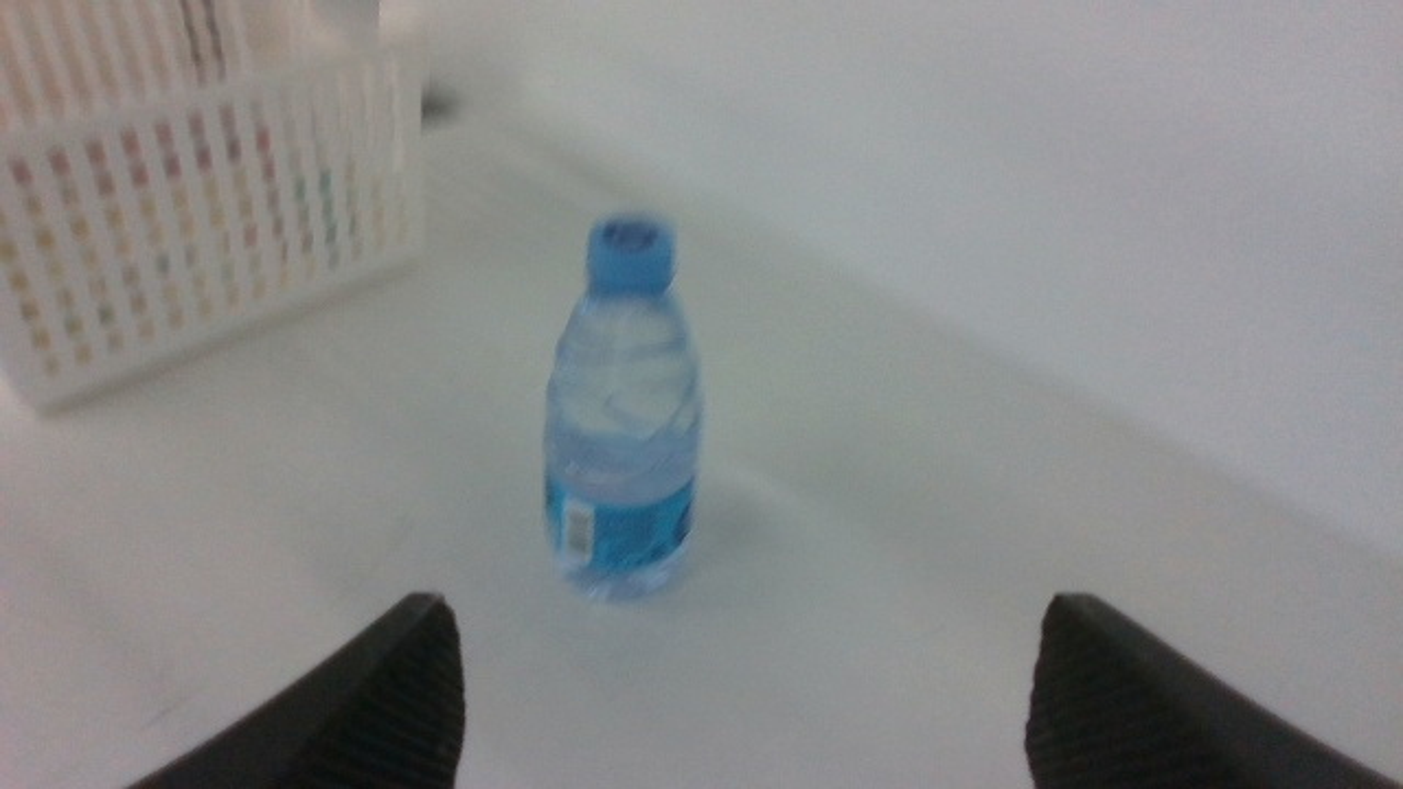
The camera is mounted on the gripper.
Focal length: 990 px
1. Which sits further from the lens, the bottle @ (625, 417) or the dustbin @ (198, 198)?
the dustbin
